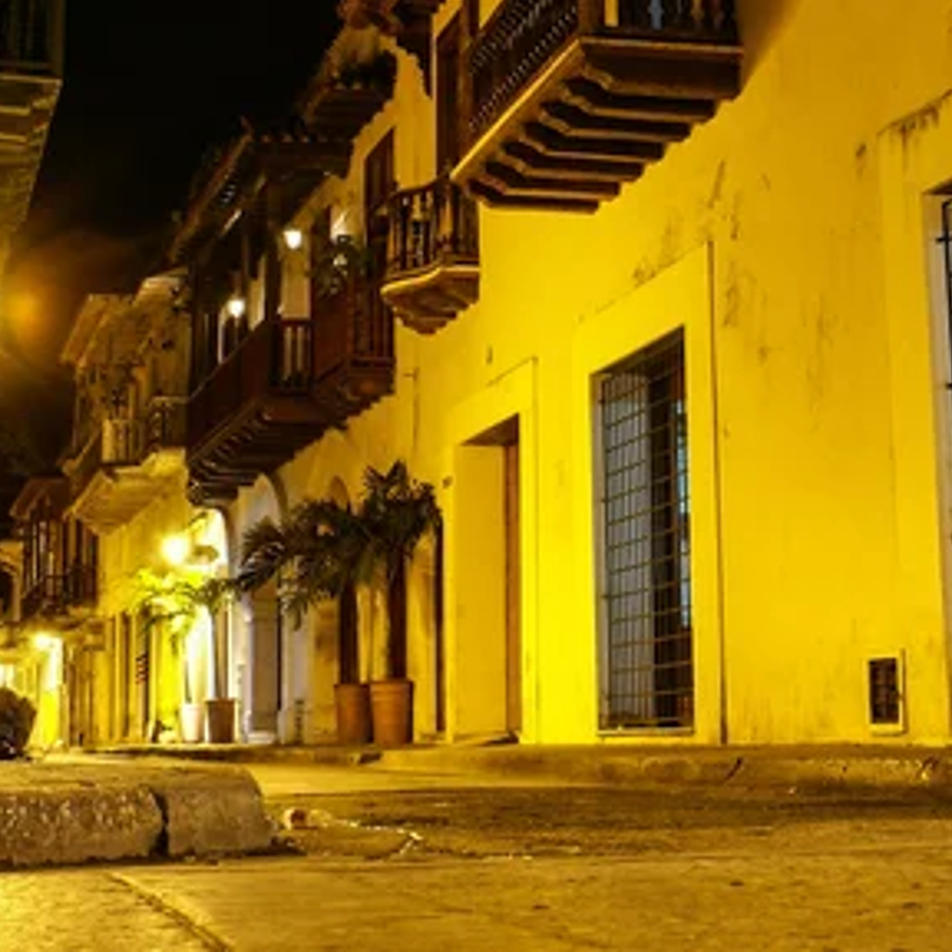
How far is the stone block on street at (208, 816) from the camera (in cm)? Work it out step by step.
Edge pixels: (162, 823), (274, 821)
Real size ≈ 21.3 cm
Size in pixels = √((274 − 162)² + (823 − 821)²) = 112 px
Focal length ≈ 2010 px
Depth = focal length × real size / size in pixels = 2010 × 21.3 / 112 = 382.3 cm
